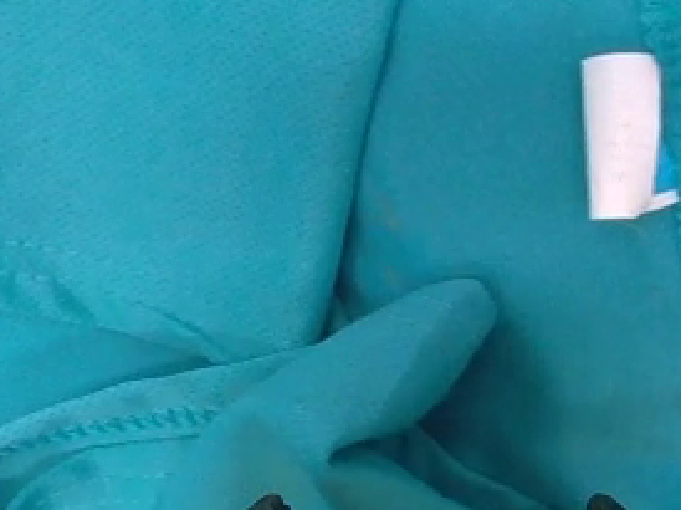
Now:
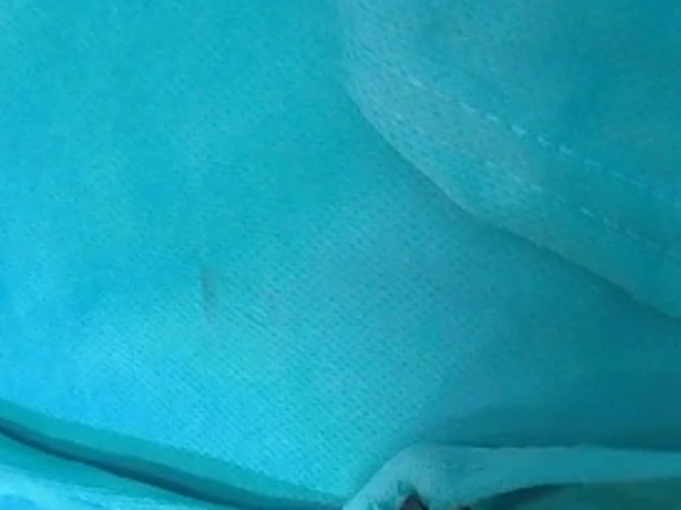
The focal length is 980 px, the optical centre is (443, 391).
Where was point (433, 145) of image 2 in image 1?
out of view
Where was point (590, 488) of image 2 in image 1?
[50, 459]
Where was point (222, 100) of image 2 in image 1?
out of view
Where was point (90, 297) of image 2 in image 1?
out of view
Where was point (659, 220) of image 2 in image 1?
out of view
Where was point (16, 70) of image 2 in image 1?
out of view
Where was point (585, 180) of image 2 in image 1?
out of view
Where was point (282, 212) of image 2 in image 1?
out of view
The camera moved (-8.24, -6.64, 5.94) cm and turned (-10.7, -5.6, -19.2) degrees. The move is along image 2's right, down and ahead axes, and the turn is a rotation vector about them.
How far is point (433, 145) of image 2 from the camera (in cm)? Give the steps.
Match in image 1: out of view, so can't triangulate
Estimated depth ≈ 13.8 cm
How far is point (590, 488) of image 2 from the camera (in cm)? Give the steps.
Match in image 1: (50, 459)
Lens distortion: small
Corrected for the turn = (50, 459) rotated by (10.7, 5.6, 19.2) degrees = (180, 164)
Parallax in x = 180 − 590 = -410 px
Pixels from centre = 180 − 443 = -263 px
Depth = (focal length × move right − pixels from centre × move ahead) ÷ parallax = (980 × (-8.24) − (-263) × 5.94) ÷ (-410) = (-8075.2 − (-1562.22)) ÷ (-410) = -6512.98 ÷ (-410) = 15.9 cm
